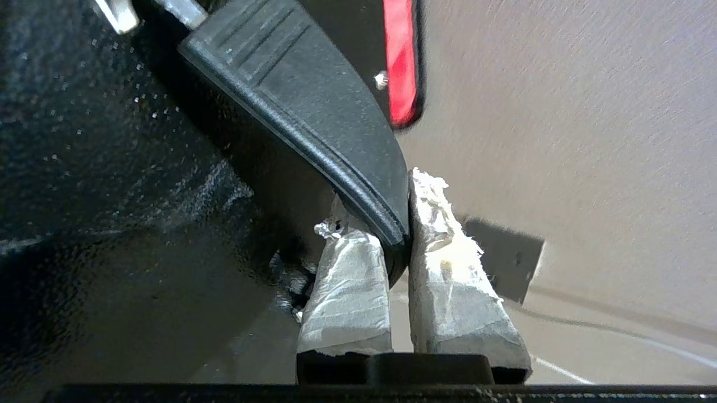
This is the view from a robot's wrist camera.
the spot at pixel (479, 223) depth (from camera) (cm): 42.0
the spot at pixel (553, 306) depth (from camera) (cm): 47.9
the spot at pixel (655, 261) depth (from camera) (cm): 34.4
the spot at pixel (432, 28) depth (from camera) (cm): 27.3
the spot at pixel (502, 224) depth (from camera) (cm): 40.6
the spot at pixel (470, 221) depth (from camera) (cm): 42.3
